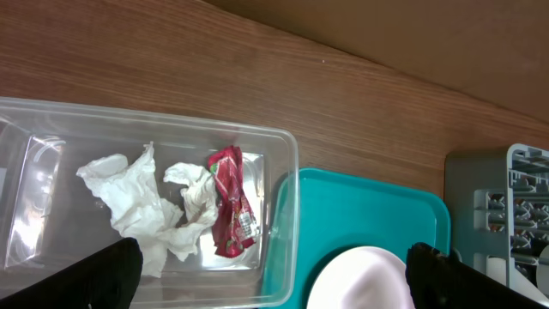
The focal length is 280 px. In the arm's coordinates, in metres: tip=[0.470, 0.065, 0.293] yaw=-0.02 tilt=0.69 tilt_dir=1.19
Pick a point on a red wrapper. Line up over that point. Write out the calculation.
Red wrapper: pixel (235, 227)
Going straight down, the gripper lands at: (215, 218)
Offset right in the picture ≈ 0.025 m
Offset up in the picture ≈ -0.010 m
Picture right, in the arm's axes = (cos(yaw), sin(yaw)) = (cos(-0.02), sin(-0.02)) = (1.000, -0.020)
Picture up, in the arm's axes = (-sin(yaw), cos(yaw)) = (0.020, 1.000)
Move = offset right * picture right + offset up * picture up = 0.025 * (1.000, -0.020) + (-0.010) * (0.020, 1.000) = (0.025, -0.011) m
New position = tip + move = (0.470, 0.065) + (0.025, -0.011) = (0.495, 0.054) m
Length of the move = sqrt(0.025^2 + (-0.011)^2) = 0.027 m
Lined up before moving (within 0.02 m)? 0.027 >= 0.02, so no
